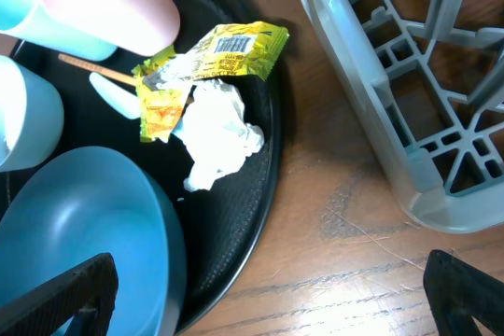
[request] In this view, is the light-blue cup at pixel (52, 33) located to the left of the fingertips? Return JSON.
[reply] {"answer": true}
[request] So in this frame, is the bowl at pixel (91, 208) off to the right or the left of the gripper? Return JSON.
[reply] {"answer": "left"}
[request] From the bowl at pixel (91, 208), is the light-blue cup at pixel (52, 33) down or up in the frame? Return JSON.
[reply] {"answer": "up"}
